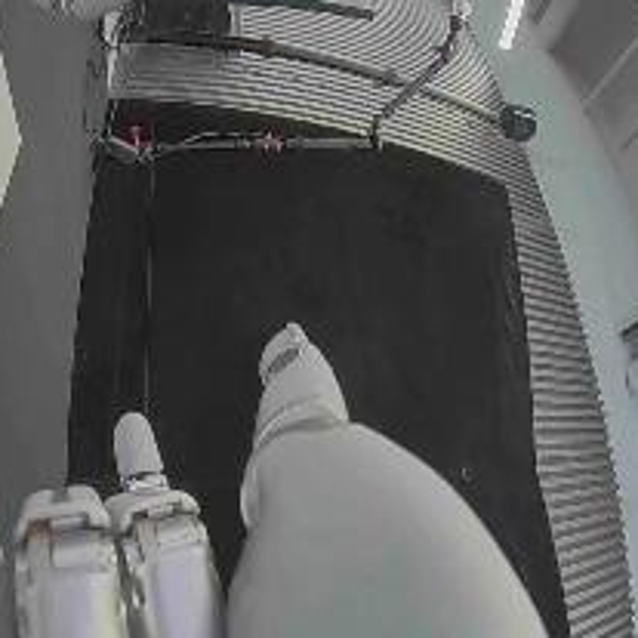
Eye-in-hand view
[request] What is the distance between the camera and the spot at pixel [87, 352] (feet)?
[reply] Around 2.6 ft.
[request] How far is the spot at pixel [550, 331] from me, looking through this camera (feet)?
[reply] It's about 5.0 ft away.
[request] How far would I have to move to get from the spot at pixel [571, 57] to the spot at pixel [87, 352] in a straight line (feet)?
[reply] Estimated: 12.0 ft.
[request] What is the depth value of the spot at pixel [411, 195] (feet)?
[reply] Looks like 4.3 ft.
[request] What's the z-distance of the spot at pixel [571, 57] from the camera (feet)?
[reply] About 9.3 ft.
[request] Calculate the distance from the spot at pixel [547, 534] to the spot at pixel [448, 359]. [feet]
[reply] I get 1.9 ft.
